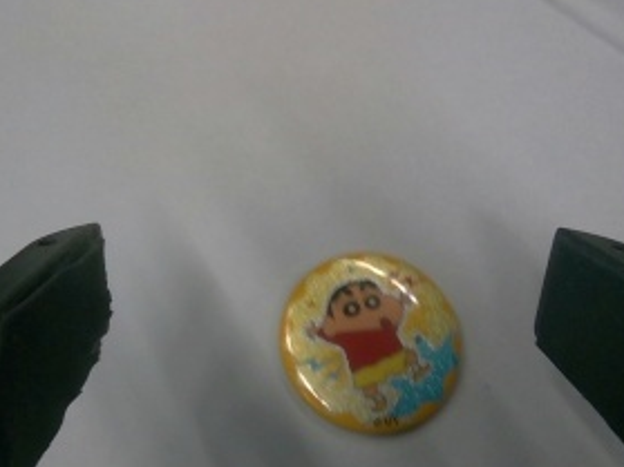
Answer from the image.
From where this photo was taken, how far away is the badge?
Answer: 12.1 centimeters
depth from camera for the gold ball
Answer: I can't find the gold ball in this picture.
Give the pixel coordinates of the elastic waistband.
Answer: I'd need a view that shows the elastic waistband, and this one doesn't.
